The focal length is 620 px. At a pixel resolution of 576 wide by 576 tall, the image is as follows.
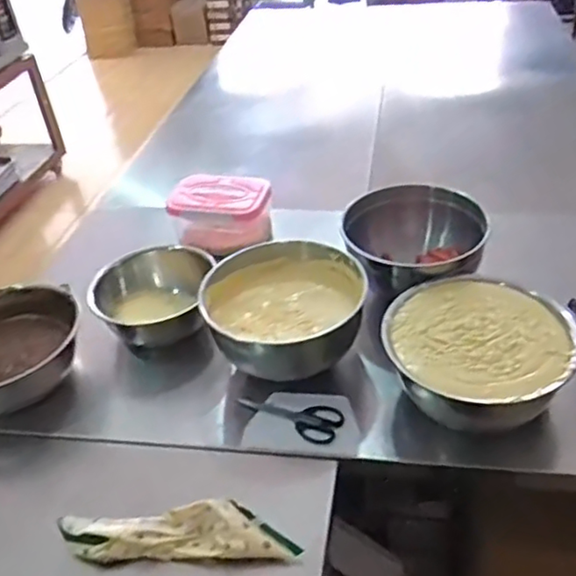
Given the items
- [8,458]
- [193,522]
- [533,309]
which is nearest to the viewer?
[193,522]

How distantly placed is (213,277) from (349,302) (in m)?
0.254

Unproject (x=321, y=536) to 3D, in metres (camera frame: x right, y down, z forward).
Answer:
(0.047, 0.348, 0.880)

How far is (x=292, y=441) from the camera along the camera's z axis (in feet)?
3.355

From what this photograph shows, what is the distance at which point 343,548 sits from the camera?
1.306m

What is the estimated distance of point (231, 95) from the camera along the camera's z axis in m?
2.649

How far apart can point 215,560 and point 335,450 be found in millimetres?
244

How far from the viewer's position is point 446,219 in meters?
1.273

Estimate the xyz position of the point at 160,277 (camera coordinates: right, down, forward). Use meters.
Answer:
(-0.257, -0.022, 1.265)

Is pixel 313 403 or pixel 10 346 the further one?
pixel 10 346

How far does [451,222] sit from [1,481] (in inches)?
38.51

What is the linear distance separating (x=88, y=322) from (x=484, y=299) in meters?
0.715

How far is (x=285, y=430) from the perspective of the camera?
1.038 meters

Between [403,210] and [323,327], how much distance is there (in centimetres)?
36.6

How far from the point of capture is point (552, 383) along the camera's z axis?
0.887 meters

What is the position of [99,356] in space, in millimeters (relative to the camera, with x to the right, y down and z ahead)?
(-357, 129, 1202)

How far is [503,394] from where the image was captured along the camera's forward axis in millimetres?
899

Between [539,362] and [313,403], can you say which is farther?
[313,403]

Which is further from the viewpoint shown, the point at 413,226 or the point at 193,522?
the point at 413,226

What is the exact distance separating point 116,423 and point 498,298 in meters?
0.741

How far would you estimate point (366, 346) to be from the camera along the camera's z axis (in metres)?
1.173

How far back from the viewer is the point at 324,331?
1073 mm

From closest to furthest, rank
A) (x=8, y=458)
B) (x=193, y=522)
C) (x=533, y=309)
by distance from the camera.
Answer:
1. (x=193, y=522)
2. (x=533, y=309)
3. (x=8, y=458)
